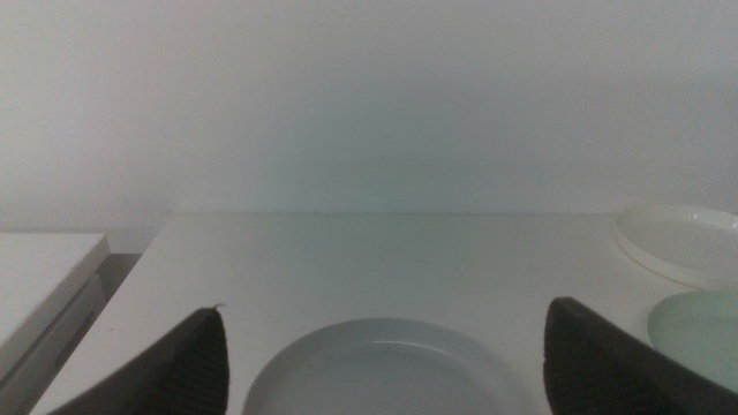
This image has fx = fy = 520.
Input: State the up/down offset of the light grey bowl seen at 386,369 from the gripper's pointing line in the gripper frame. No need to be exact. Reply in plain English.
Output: In the tool frame, the up-or-down offset from the tool line to the light grey bowl seen at 386,369 is 183 millimetres down.
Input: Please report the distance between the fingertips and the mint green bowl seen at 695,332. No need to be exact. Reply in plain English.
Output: Measured from the fingertips, the mint green bowl seen at 695,332 is 416 millimetres away.
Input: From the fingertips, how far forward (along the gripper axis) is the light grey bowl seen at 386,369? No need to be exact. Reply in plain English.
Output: Projected onto the approach axis, the distance from the fingertips to the light grey bowl seen at 386,369 comes to 214 millimetres.
